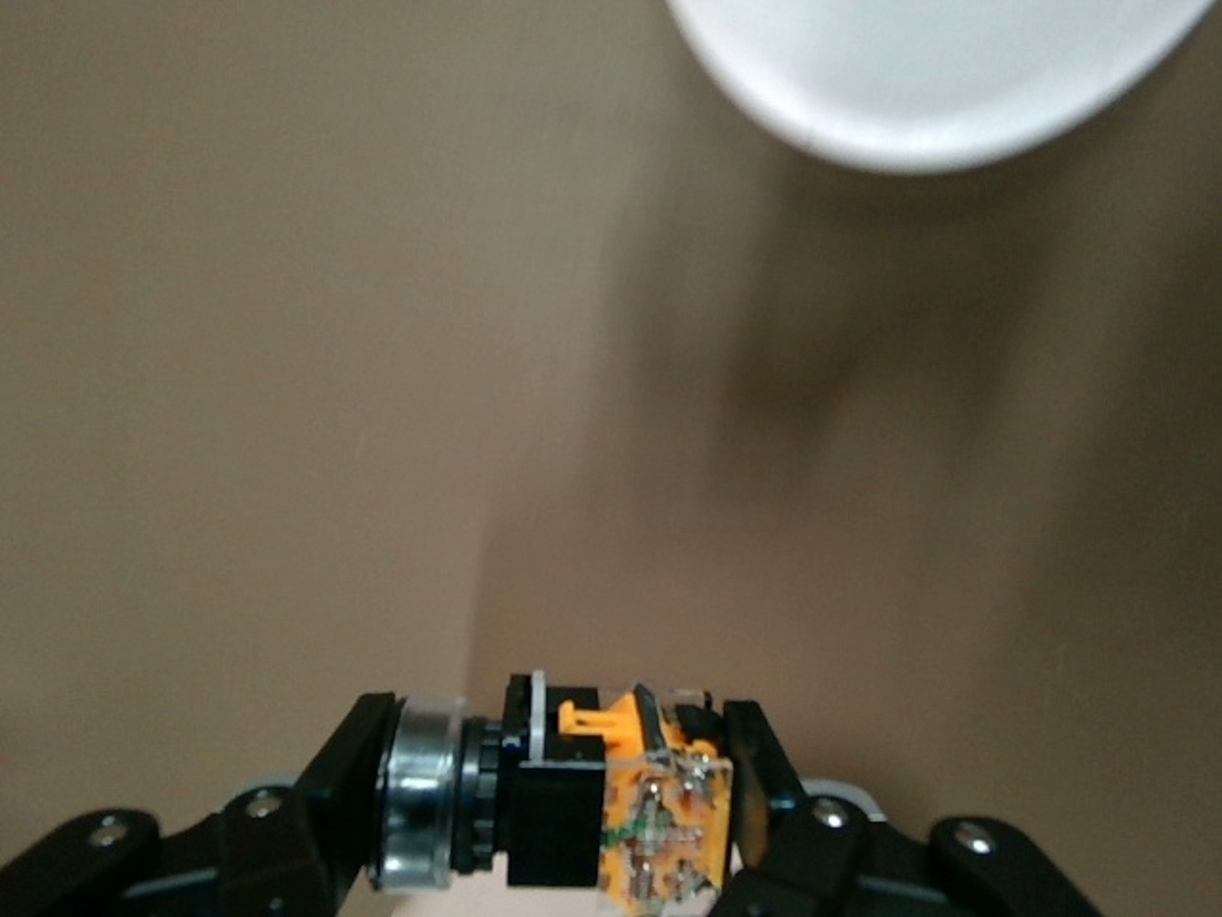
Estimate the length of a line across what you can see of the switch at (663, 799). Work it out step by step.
Actual size ~ 2.4 cm
Endpoints: (602, 816), (731, 782)
Size in pixels = sqrt((731 - 602)**2 + (816 - 782)**2) = 133 px
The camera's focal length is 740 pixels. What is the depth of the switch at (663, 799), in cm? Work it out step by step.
Depth = focal length * actual size / size in pixels = 740 * 2.4 / 133 = 13.4 cm
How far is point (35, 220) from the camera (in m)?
0.320
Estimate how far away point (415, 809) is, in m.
0.129
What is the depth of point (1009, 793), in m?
0.375
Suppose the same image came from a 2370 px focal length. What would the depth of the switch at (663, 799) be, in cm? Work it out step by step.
Depth = focal length * actual size / size in pixels = 2370 * 2.4 / 133 = 42.8 cm
